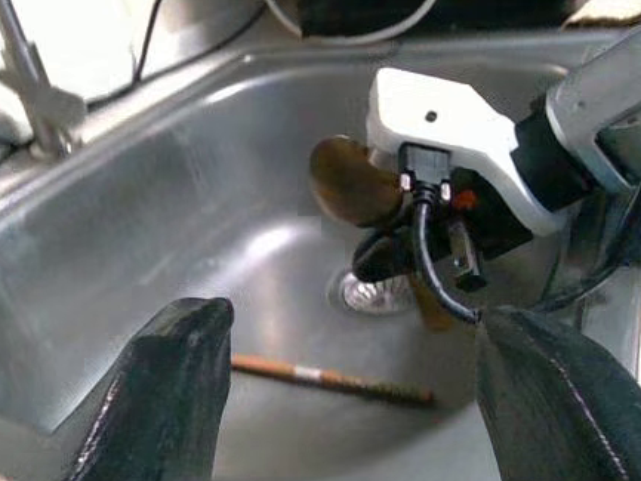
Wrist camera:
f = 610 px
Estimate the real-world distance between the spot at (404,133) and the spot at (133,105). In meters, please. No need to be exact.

0.39

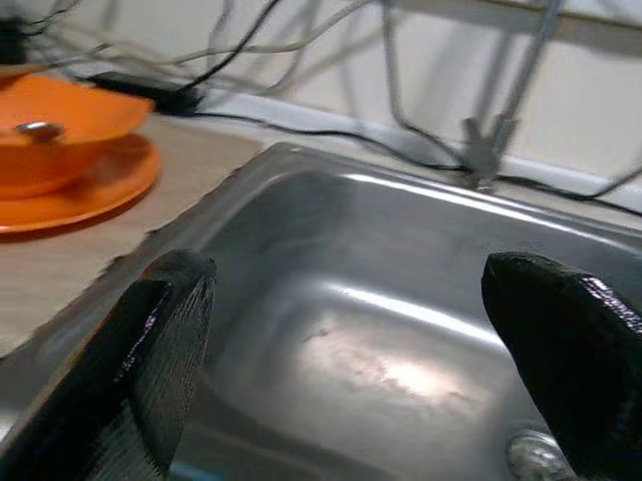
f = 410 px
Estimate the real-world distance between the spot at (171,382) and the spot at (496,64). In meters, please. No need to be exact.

0.50

